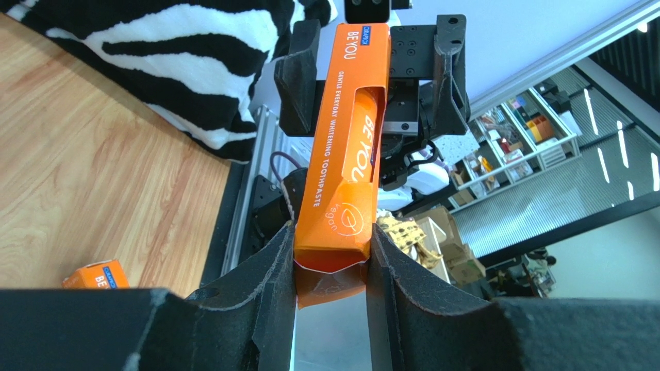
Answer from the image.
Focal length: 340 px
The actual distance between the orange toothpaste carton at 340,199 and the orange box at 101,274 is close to 27.0 cm.
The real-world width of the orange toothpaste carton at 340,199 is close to 3.2 cm.
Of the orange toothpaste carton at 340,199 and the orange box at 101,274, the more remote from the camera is the orange box.
